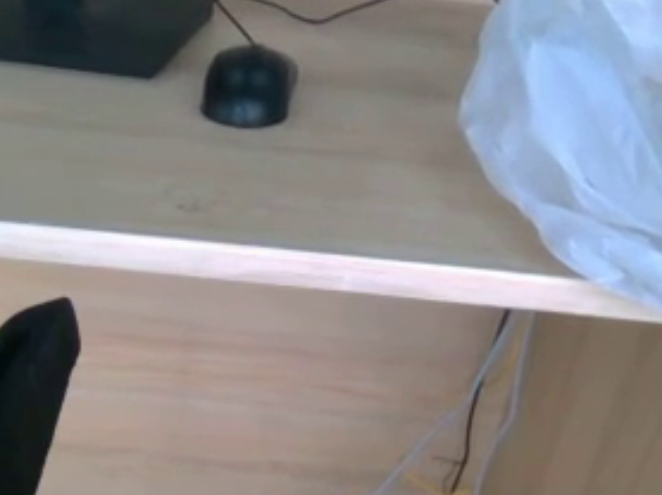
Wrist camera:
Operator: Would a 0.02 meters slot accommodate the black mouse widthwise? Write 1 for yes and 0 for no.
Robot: 0
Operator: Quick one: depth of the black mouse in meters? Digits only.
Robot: 0.42
